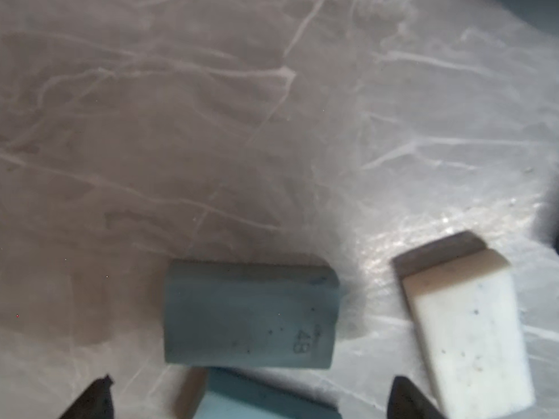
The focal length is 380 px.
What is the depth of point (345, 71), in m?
0.087
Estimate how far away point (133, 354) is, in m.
0.111
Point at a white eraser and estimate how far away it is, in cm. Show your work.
Pixel: (460, 296)
Edge pixels: (425, 353), (520, 324)
Size in the image = sqrt((520 - 425)**2 + (353 - 324)**2) = 99 px
True size ~ 2.4 cm
Depth = focal length * true size / size in the image = 380 * 2.4 / 99 = 9.2 cm
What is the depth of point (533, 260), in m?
0.102
